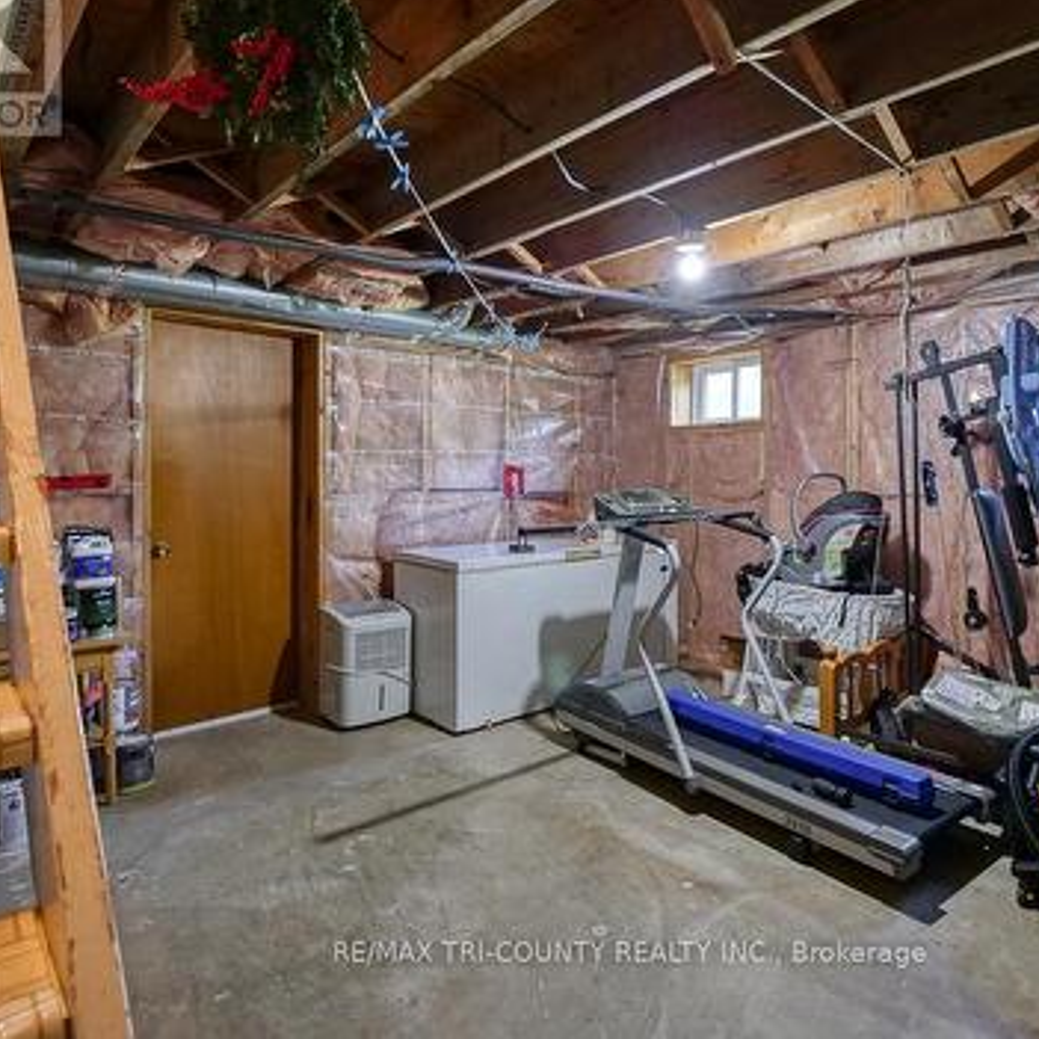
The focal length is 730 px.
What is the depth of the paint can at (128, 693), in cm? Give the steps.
Endpoints: (126, 641), (129, 732)
Real span ~ 38.3 cm
Apparent span = sqrt((129 - 126)**2 + (732 - 641)**2) = 91 px
Depth = focal length * real span / apparent span = 730 * 38.3 / 91 = 307.2 cm
